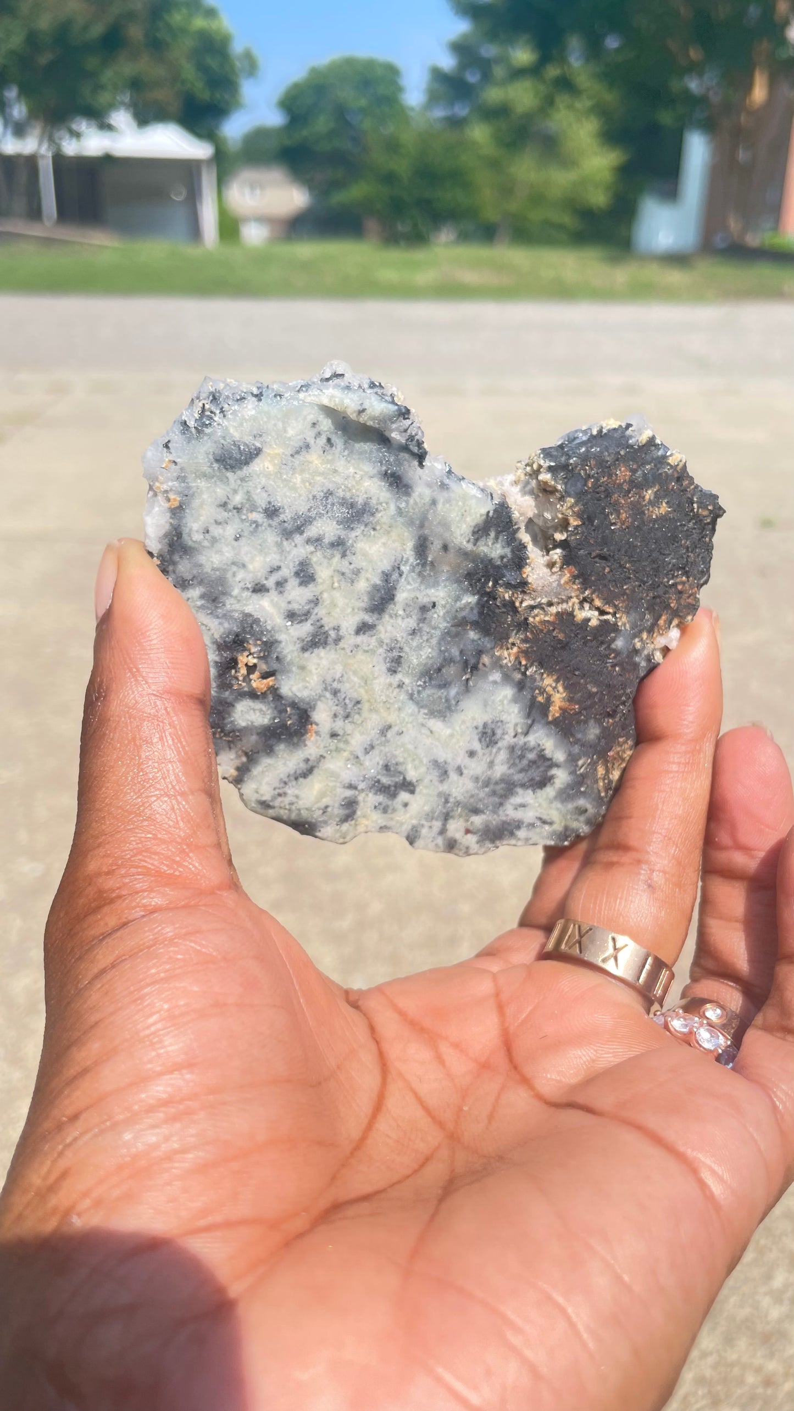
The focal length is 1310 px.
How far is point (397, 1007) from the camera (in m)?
0.216
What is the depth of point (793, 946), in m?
0.206
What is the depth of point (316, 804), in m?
0.219
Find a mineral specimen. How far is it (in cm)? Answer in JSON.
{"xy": [420, 610], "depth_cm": 21.4}
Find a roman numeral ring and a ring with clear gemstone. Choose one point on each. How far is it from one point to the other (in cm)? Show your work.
Roman numeral ring: pixel (612, 960), depth ≈ 21.6 cm
Ring with clear gemstone: pixel (703, 1029), depth ≈ 20.8 cm
Gap across the image ≈ 1.6 cm
Depth gap = 21.6 - 20.8 = 0.8 cm
Straight-line distance = sqrt(gap across the image^2 + depth gap^2) = sqrt(1.6^2 + 0.8^2) = 1.8 cm
